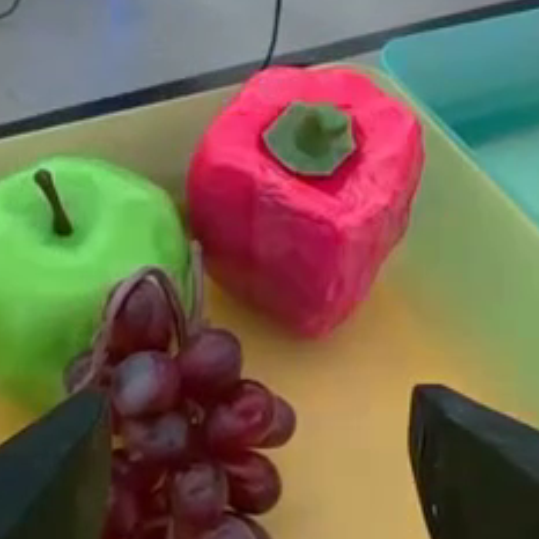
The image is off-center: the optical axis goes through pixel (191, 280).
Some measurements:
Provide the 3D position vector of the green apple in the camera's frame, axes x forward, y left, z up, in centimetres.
(20.8, 3.3, 1.6)
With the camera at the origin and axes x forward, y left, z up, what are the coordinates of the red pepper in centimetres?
(22.5, -3.5, 3.4)
